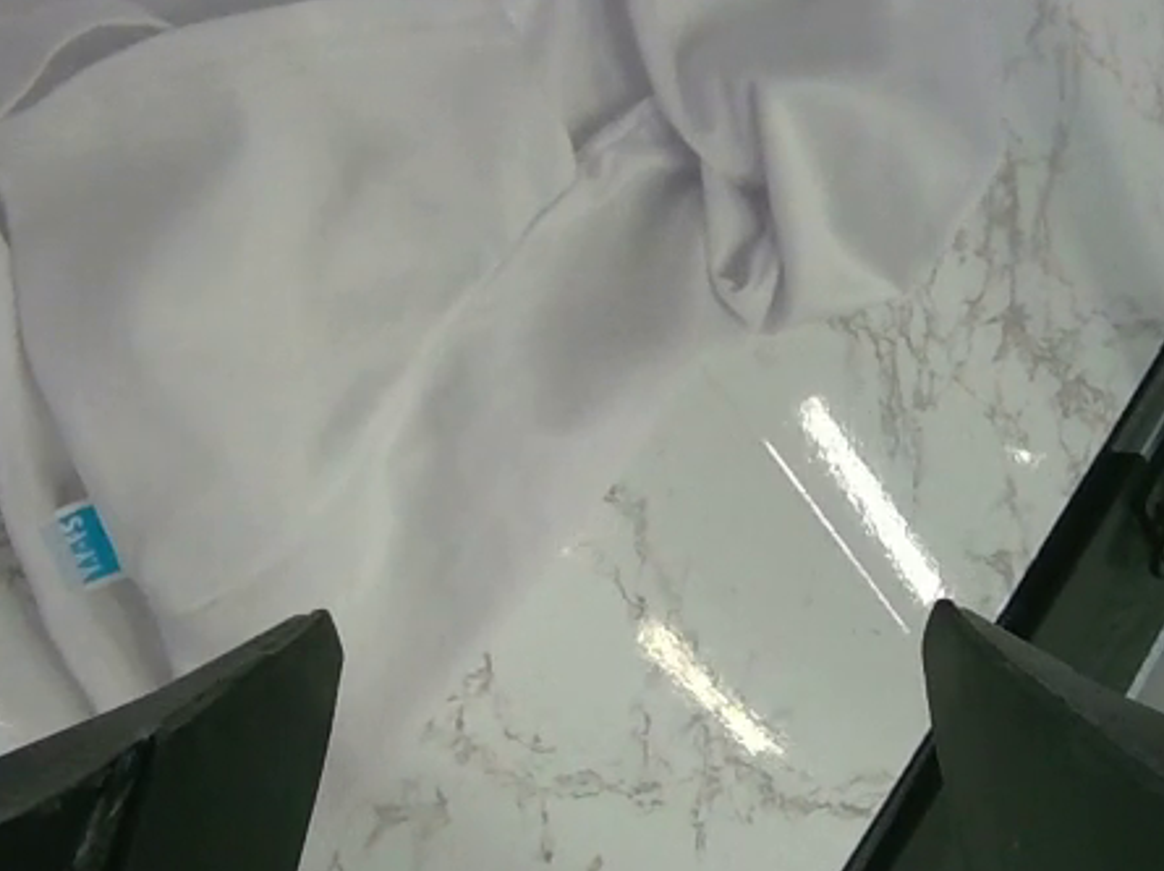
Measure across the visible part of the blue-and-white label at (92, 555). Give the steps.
Actual span ~ 2.2 cm
Endpoints: (72, 507), (104, 584)
Span in pixels = sqrt((104 - 72)**2 + (584 - 507)**2) = 83 px
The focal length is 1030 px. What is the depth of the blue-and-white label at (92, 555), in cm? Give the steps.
Depth = focal length * actual span / span in pixels = 1030 * 2.2 / 83 = 27.3 cm
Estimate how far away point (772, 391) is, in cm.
40.8
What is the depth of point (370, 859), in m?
0.336
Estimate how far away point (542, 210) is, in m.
0.323
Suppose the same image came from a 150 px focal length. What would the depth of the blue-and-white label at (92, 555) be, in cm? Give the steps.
Depth = focal length * actual span / span in pixels = 150 * 2.2 / 83 = 4.0 cm
